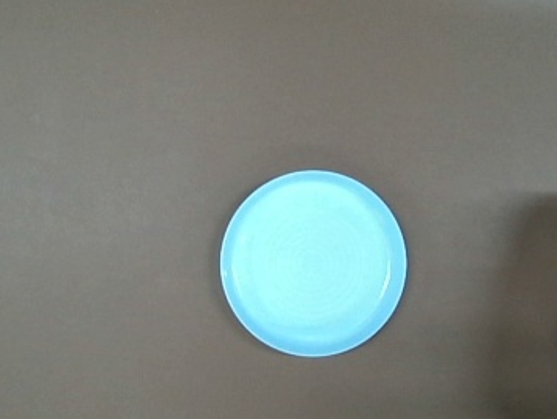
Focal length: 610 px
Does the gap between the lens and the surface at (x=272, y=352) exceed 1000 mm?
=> nope
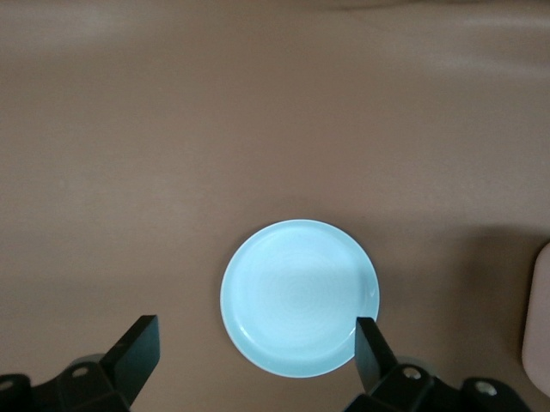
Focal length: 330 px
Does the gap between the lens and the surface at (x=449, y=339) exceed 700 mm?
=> nope
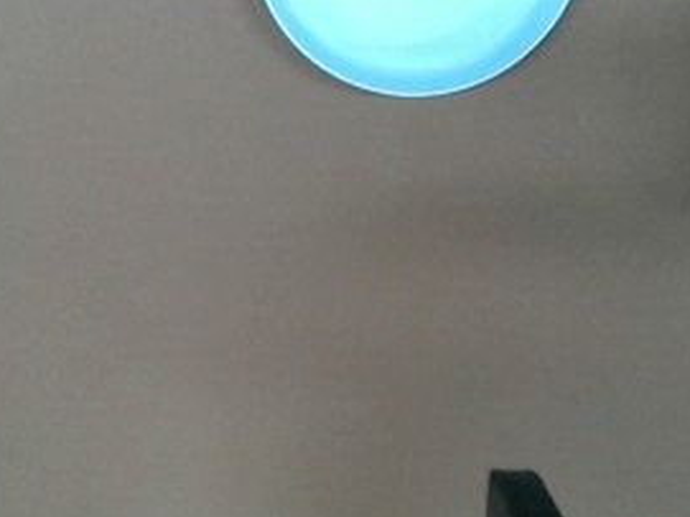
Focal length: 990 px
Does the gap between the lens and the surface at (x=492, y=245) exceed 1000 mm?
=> nope
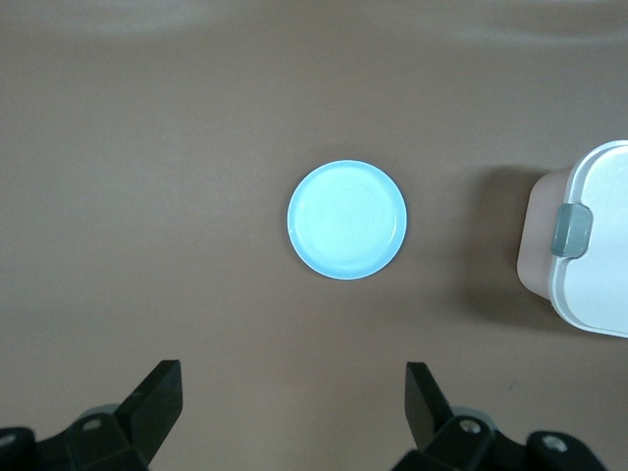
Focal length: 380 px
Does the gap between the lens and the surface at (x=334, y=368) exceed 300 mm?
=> yep
